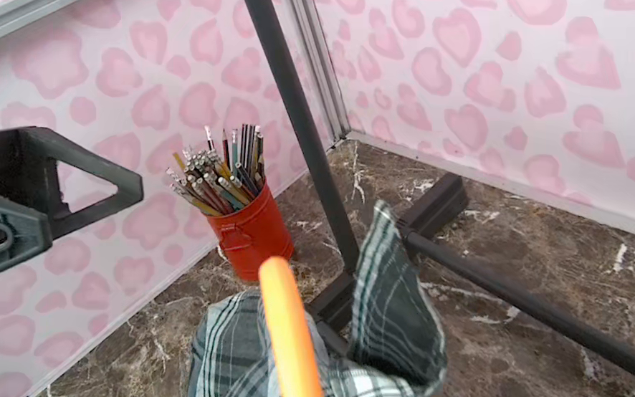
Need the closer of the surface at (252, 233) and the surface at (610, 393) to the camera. the surface at (610, 393)
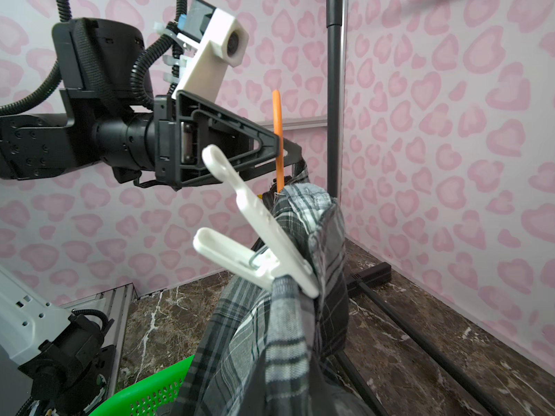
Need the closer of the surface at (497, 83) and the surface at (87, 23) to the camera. the surface at (87, 23)
